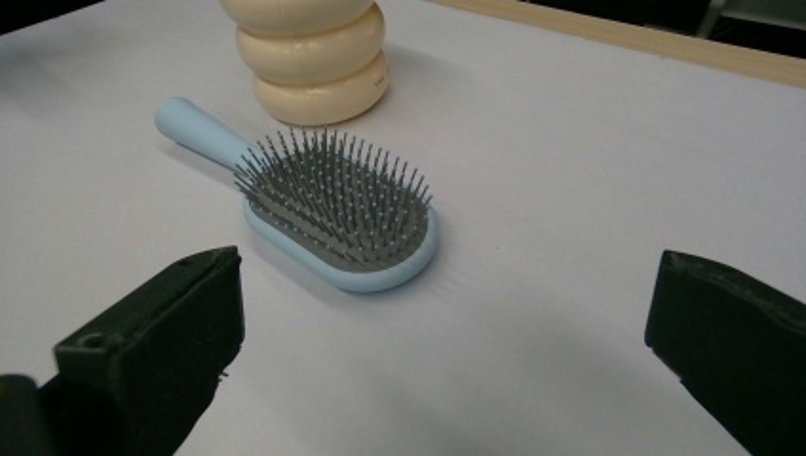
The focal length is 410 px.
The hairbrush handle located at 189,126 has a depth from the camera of 27 centimeters.
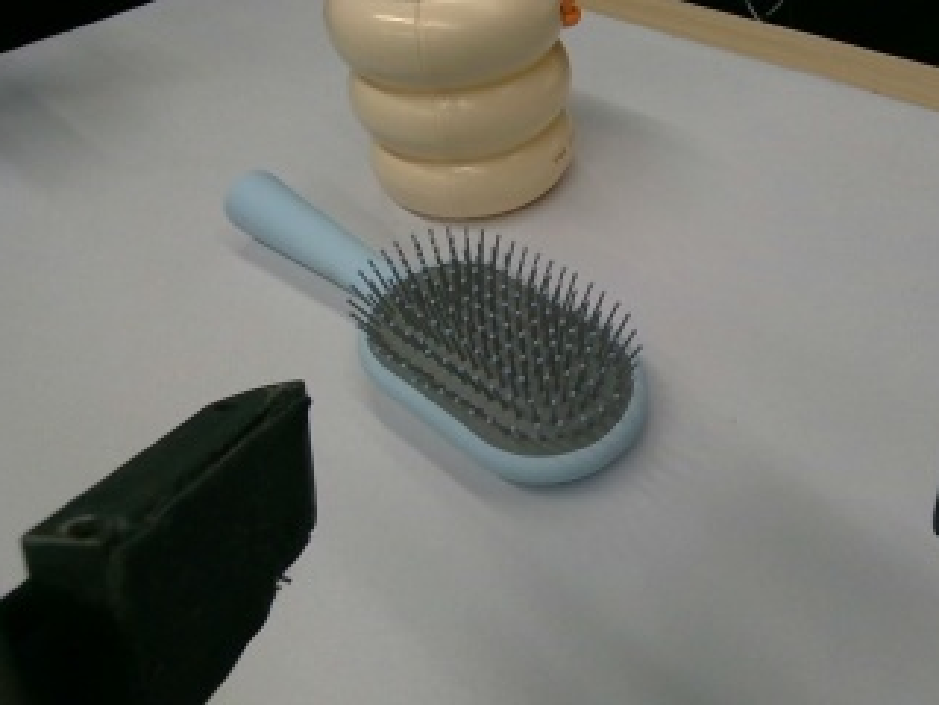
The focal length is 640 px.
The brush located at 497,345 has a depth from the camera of 23 centimeters.
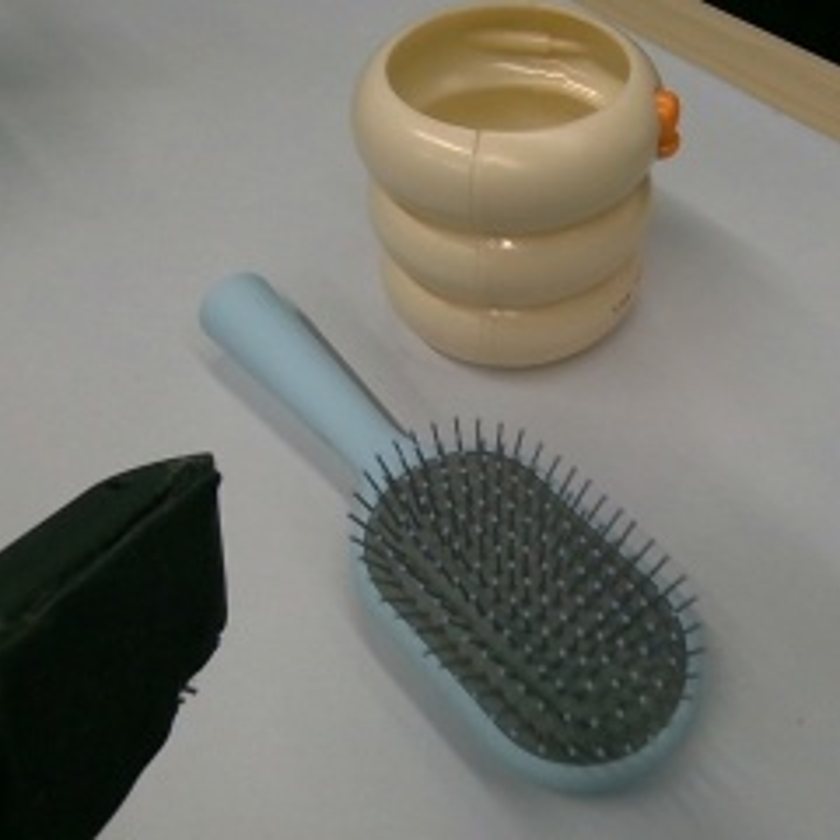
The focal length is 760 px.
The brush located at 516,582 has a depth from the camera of 22 centimeters.
